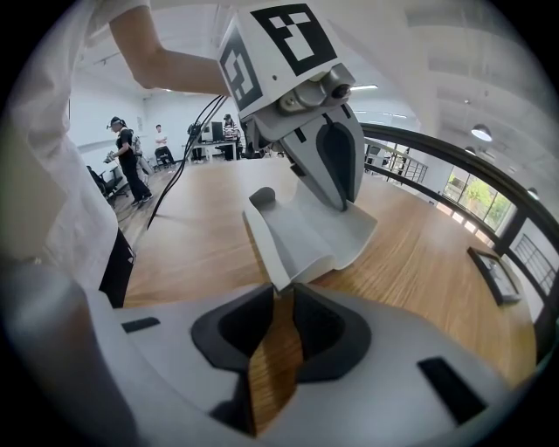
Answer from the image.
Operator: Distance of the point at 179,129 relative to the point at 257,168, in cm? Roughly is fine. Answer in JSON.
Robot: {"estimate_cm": 565}
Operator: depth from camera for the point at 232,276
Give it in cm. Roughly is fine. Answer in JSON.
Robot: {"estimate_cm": 12}
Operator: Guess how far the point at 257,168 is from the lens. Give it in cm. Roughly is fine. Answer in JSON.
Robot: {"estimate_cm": 51}
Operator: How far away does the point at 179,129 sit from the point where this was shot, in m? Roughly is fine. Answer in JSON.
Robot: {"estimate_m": 3.50}
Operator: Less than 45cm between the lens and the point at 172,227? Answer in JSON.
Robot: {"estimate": true}
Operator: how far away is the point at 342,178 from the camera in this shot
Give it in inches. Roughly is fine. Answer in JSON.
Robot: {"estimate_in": 6}
